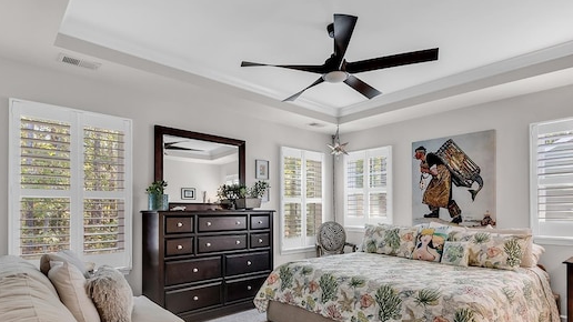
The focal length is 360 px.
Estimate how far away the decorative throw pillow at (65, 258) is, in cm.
240.4
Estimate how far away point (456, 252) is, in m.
3.693
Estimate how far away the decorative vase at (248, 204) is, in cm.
454.9
